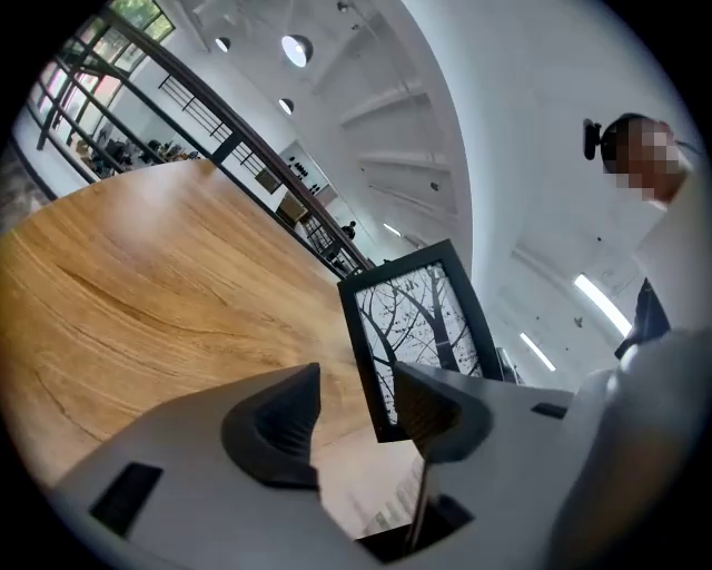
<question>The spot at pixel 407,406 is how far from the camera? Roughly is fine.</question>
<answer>The depth is 8 centimetres.</answer>
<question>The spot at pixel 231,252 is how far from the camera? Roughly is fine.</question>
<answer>The depth is 31 centimetres.</answer>
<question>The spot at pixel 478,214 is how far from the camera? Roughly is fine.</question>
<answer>The depth is 154 centimetres.</answer>
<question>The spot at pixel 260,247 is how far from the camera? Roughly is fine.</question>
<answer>The depth is 44 centimetres.</answer>
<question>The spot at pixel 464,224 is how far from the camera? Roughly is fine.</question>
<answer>The depth is 168 centimetres.</answer>
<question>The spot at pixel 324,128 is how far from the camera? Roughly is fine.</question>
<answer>The depth is 398 centimetres.</answer>
